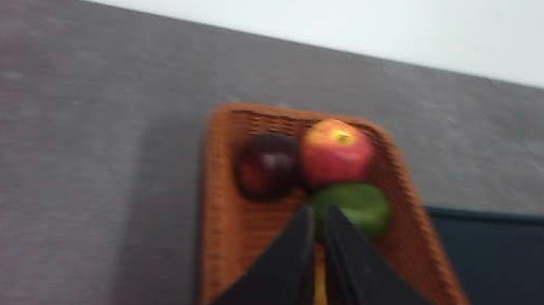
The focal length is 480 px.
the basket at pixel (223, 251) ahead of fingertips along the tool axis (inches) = 7.0
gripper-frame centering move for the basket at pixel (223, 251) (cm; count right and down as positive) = -7.0, 14.7
